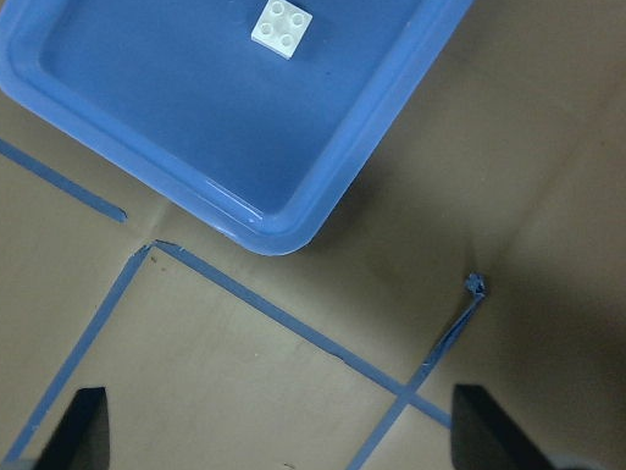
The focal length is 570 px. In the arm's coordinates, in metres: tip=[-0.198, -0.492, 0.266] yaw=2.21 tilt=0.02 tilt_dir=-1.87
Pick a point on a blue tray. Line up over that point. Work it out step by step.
Blue tray: pixel (120, 40)
Spot straight below the gripper: (263, 237)
Offset right in the picture ≈ -0.101 m
Offset up in the picture ≈ 0.145 m
Picture right, in the arm's axes = (cos(yaw), sin(yaw)) = (cos(2.21), sin(2.21)) = (-0.597, 0.803)
Picture up, in the arm's axes = (-sin(yaw), cos(yaw)) = (-0.803, -0.597)
Move = offset right × picture right + offset up × picture up = -0.101 × (-0.597, 0.803) + 0.145 × (-0.803, -0.597) = (-0.056, -0.168) m
Target = tip + move = (-0.198, -0.492) + (-0.056, -0.168) = (-0.254, -0.660) m
Length of the move = √((-0.056)² + (-0.168)²) = 0.177 m
Lined up to begin with (within 0.02 m)? 0.177 ≥ 0.02, so no
